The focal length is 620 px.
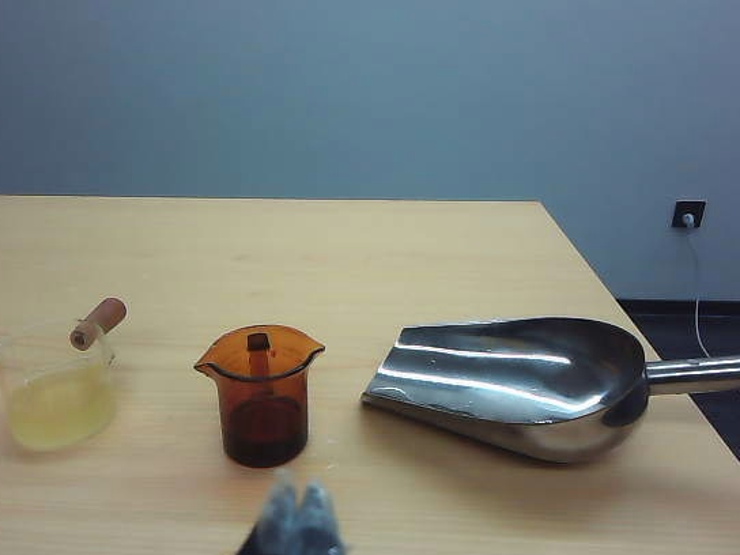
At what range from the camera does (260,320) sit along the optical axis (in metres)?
0.501

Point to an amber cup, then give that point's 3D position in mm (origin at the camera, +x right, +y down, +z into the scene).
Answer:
(261, 397), at (-57, 64, 329)

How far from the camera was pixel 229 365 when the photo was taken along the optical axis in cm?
34.5

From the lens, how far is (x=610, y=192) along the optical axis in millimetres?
1904

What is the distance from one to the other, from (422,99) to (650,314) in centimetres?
110.4

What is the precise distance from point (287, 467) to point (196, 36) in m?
1.537

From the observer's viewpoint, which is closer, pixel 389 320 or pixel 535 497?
pixel 535 497

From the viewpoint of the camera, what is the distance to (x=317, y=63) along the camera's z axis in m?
1.673

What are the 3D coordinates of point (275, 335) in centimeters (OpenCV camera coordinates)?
(-5.6, 3.4, 36.8)

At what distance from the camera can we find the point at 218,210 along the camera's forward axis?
29.28 inches

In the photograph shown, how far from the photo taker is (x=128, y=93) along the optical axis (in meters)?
1.676

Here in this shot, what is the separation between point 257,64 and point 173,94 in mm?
249

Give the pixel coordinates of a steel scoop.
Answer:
(513,384)

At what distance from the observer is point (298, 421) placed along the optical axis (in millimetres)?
347

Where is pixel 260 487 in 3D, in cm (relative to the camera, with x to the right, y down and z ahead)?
(-5.9, 11.2, 33.5)

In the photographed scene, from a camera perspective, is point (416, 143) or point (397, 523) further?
point (416, 143)

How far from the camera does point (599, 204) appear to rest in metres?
1.919

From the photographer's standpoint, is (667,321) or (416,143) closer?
(416,143)

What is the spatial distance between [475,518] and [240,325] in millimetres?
248
